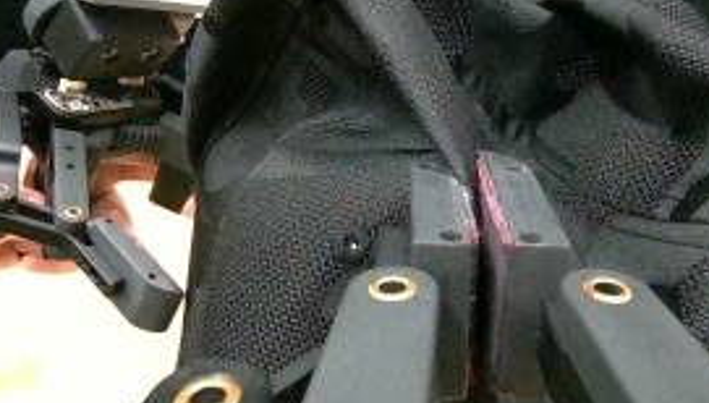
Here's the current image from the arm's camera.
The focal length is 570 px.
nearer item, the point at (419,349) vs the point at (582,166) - the point at (419,349)
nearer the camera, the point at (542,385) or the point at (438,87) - the point at (542,385)
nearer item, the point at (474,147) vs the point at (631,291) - the point at (631,291)
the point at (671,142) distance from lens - 12 cm
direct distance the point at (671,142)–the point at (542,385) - 7 cm
